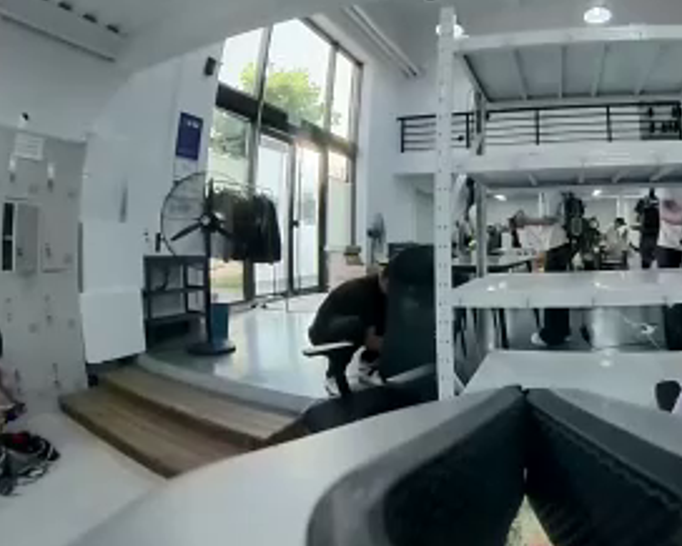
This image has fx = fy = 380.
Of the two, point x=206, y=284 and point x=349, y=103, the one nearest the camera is point x=206, y=284.
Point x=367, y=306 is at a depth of two hundred thirty-one centimetres.
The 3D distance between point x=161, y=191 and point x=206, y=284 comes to one hundred two centimetres.
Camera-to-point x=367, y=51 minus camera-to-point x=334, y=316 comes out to four hundred sixteen centimetres.
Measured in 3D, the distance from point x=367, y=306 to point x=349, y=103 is five hundred forty-five centimetres.
